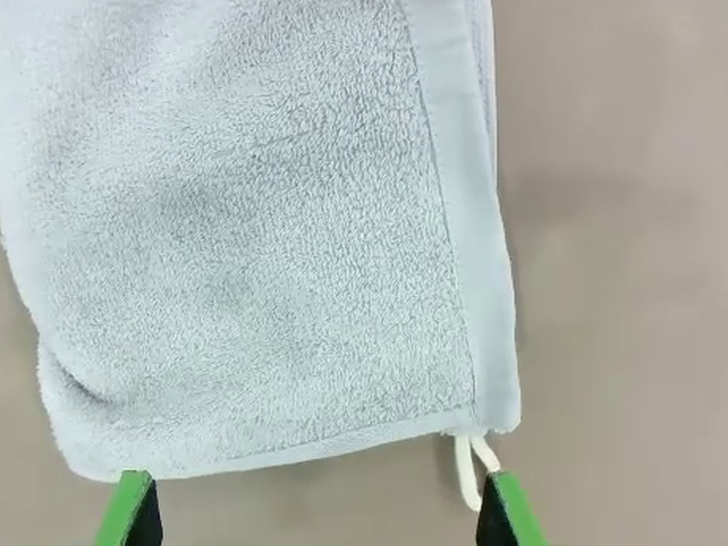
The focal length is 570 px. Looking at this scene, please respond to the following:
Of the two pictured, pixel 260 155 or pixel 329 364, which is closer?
pixel 260 155

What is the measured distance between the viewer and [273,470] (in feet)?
0.672

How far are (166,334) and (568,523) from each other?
0.605 ft

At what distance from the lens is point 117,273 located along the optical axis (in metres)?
0.173

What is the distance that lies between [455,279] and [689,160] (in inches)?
4.12

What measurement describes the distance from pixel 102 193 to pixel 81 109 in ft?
0.099

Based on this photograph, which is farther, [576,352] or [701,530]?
[701,530]

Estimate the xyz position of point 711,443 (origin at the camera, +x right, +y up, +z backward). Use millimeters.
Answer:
(162, -74, -223)

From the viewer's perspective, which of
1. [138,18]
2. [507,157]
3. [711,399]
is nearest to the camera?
[138,18]

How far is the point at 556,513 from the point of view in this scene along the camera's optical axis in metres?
0.222

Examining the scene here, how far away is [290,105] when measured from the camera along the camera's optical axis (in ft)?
0.540

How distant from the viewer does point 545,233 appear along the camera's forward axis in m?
0.194

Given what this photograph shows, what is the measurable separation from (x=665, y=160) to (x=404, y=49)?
10.6 centimetres

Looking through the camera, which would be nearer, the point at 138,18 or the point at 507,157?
the point at 138,18

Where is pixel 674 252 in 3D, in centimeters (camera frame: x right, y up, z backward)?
(12.0, 1.0, -20.0)

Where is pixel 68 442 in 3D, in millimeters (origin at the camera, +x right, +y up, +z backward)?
(-107, -60, -183)

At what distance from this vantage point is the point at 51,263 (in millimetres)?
171

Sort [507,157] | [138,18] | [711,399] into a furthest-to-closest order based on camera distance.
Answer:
[711,399] > [507,157] > [138,18]

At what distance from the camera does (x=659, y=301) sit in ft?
0.669

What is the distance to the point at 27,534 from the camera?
20.3 centimetres

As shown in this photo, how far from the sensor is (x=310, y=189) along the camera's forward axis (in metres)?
0.173

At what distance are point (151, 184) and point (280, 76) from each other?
0.168 ft

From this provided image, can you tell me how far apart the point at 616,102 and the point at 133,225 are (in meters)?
0.169
